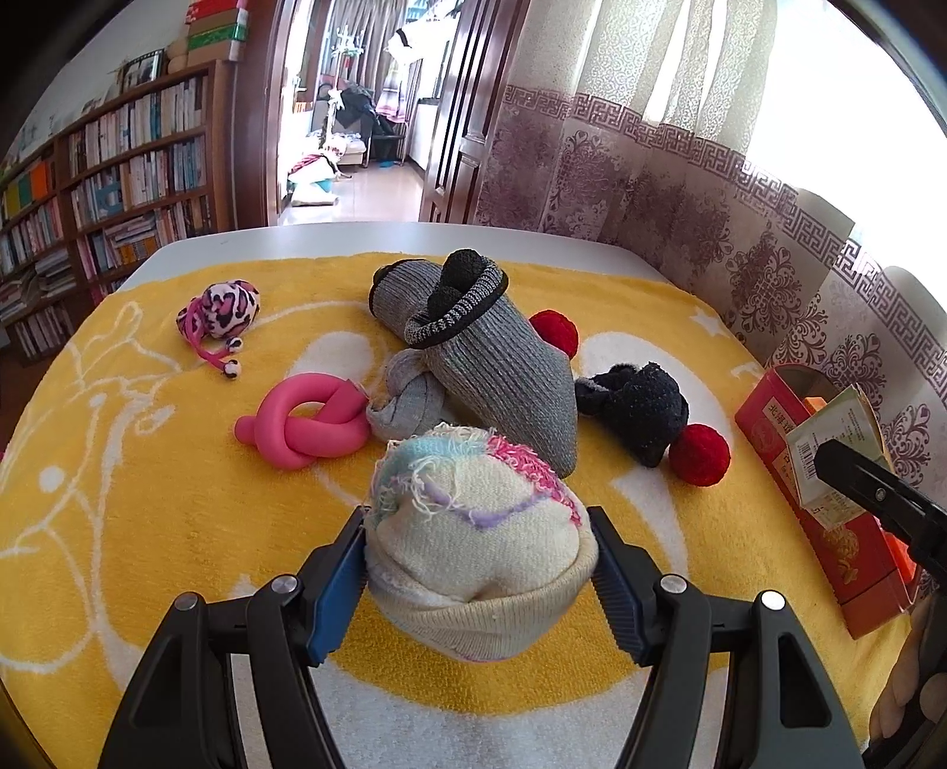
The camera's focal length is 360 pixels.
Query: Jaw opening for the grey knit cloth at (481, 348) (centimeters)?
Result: Close to 4.7 centimeters.
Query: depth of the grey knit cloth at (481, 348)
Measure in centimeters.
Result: Looks like 14.7 centimeters.
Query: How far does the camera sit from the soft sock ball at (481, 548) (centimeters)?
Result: Somewhere near 8.2 centimeters.
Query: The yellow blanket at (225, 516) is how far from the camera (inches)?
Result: 5.3 inches, roughly.
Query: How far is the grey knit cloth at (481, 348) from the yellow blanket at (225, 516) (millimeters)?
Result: Straight line: 141 millimeters.
